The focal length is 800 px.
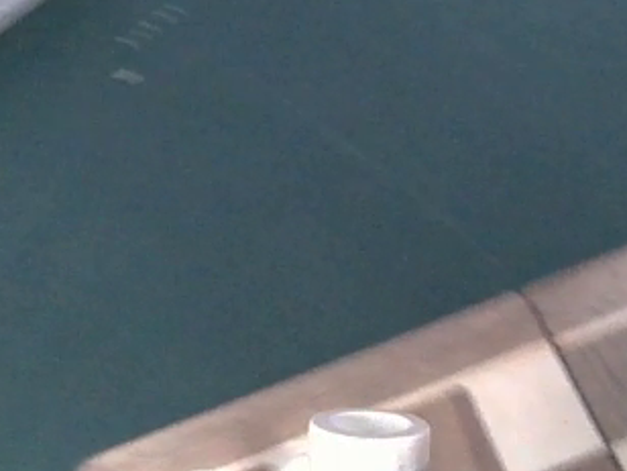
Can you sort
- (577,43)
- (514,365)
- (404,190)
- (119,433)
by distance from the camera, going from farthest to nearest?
(577,43)
(404,190)
(119,433)
(514,365)

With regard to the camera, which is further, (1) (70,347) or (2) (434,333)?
(1) (70,347)

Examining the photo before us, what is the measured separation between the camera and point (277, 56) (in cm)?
33.9

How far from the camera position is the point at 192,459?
22.8cm

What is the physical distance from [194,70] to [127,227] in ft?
0.261

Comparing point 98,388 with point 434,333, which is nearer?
point 434,333

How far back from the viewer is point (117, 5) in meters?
0.374

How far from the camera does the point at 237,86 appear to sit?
33.3 centimetres

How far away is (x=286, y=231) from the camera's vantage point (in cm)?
29.2

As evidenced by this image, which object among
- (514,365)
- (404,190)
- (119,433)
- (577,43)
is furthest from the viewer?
(577,43)

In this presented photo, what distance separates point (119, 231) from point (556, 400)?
6.79 inches

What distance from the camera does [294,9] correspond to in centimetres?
35.2

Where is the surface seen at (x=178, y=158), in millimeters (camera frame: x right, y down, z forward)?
(-53, -31, 319)

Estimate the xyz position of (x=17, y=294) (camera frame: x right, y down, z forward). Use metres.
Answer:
(-0.110, 0.022, 0.298)

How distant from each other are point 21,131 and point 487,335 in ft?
0.719

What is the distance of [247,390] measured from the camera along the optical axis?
0.861 ft

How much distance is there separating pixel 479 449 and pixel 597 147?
0.130m

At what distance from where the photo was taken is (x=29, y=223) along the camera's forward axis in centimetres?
31.4

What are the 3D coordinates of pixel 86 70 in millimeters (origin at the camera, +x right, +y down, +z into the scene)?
(-100, -72, 354)

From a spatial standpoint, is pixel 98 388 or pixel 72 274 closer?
pixel 98 388

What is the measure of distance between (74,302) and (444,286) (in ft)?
0.438

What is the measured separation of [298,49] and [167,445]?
179 millimetres

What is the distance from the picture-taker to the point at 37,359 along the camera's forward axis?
282 mm
